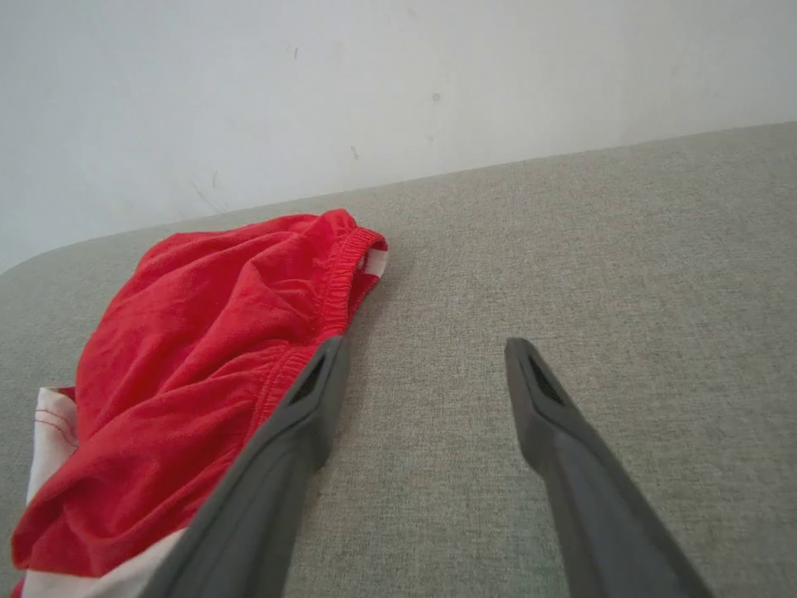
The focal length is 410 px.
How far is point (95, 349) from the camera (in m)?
0.199
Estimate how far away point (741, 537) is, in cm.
13.6
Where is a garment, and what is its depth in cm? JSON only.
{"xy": [226, 310], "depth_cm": 19.9}
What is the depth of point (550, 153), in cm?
52.8
